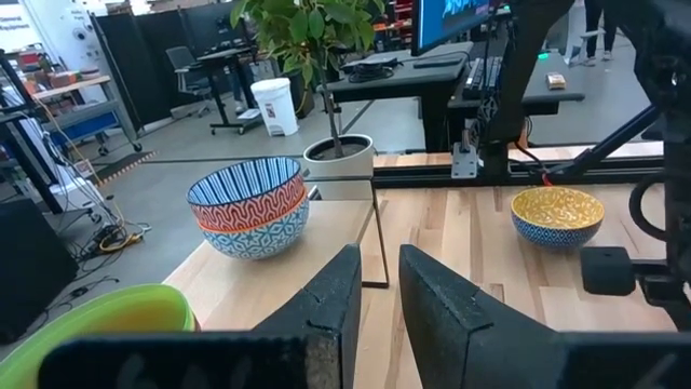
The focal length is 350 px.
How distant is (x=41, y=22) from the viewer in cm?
391.7

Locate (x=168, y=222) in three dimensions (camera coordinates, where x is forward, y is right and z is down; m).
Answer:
(2.695, -1.391, 0.188)

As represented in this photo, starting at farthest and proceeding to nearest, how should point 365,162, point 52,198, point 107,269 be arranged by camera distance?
1. point 52,198
2. point 107,269
3. point 365,162

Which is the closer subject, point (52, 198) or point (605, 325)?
point (605, 325)

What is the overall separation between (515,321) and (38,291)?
2.694 meters

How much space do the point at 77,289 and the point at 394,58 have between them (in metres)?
2.296

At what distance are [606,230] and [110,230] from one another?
120.13 inches

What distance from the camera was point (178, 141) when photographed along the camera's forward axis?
4.660m

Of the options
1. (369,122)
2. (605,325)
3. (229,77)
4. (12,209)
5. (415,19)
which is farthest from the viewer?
(229,77)

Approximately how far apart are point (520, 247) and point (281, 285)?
1.284ft

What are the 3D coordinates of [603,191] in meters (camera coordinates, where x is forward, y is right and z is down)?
(0.631, 0.463, -0.011)

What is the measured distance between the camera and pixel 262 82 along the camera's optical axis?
13.779 feet

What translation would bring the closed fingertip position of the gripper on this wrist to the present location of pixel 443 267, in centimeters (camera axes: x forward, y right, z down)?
(-2.1, 1.4, -0.1)

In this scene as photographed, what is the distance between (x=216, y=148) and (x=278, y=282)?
4.096m

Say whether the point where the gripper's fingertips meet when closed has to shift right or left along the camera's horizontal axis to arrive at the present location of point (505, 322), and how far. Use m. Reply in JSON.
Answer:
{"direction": "right", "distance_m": 0.017}

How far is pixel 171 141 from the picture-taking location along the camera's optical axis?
4.723m

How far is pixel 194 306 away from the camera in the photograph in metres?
0.338

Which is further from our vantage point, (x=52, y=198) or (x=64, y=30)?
(x=64, y=30)

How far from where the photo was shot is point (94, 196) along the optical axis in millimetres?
2920

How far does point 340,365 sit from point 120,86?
549.4cm

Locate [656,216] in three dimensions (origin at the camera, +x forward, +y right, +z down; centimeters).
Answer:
(55.1, 49.1, 3.0)

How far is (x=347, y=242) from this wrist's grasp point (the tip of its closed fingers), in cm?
27.5

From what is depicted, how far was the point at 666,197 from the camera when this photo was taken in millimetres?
287

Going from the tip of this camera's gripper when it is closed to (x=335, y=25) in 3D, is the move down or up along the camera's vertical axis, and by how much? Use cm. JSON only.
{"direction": "up", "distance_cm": 27.8}

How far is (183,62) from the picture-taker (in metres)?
4.824

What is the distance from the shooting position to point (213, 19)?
486.4cm

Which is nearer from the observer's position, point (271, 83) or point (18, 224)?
point (18, 224)
